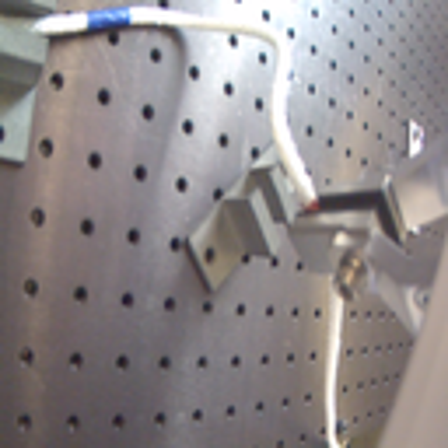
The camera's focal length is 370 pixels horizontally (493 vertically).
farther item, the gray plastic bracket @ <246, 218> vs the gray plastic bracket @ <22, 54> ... The gray plastic bracket @ <246, 218>.
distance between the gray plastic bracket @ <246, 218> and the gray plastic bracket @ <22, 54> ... 13 cm.
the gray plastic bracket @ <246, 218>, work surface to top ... 3 cm.
